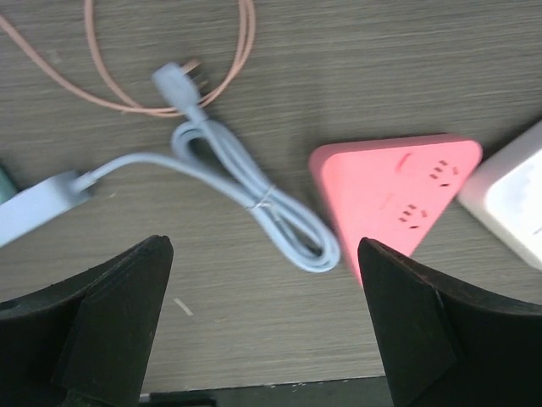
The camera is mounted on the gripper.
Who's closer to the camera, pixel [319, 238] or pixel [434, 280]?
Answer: Pixel [434, 280]
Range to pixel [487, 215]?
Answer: 26.0 centimetres
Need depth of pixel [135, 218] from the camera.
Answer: 30.1 centimetres
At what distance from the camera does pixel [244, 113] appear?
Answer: 28.0 centimetres
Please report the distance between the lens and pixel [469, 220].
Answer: 30.8 centimetres
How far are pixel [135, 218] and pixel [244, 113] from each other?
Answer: 13.6 centimetres
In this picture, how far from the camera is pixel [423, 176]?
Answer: 26.1 centimetres
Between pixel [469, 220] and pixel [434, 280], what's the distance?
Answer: 25.5 centimetres
